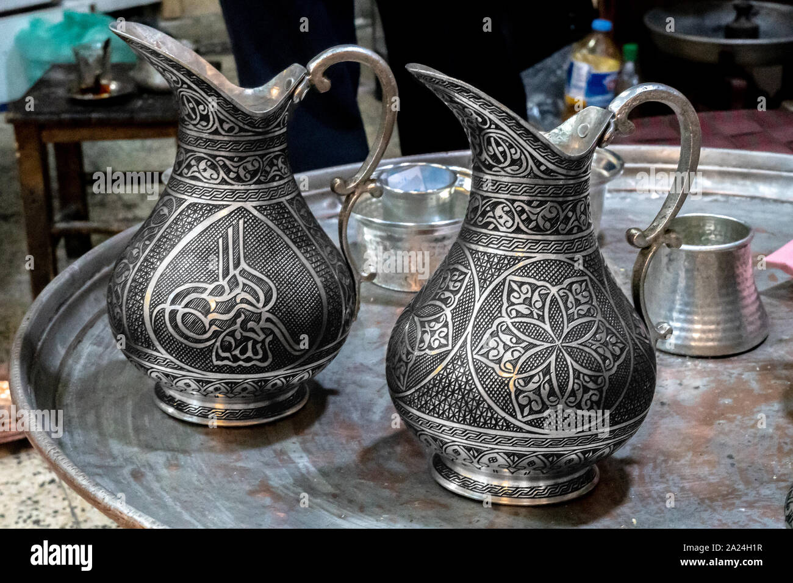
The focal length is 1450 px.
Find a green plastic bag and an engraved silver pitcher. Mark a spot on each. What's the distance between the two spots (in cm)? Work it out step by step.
Green plastic bag: pixel (63, 39), depth ≈ 271.4 cm
Engraved silver pitcher: pixel (532, 308), depth ≈ 89.9 cm
Difference across the image ≈ 85.6 cm
Depth difference = 271.4 − 89.9 = 181.5 cm
Distance = √(difference across the image² + depth difference²) = √(85.6² + 181.5²) = 200.7 cm
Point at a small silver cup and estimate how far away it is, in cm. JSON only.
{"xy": [706, 288], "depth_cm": 110.2}
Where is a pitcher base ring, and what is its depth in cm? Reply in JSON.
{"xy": [512, 485], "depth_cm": 93.1}
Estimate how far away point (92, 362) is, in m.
1.11
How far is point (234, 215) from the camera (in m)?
0.98
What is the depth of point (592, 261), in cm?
91.9
